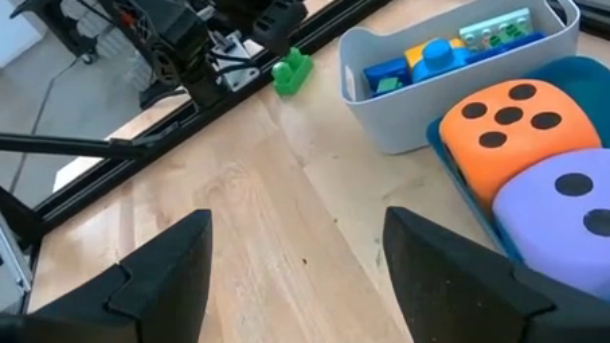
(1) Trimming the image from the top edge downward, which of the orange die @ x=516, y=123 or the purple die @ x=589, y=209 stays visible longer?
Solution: the purple die
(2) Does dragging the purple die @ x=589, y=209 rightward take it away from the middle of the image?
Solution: yes
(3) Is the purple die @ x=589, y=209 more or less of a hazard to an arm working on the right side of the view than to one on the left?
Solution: more
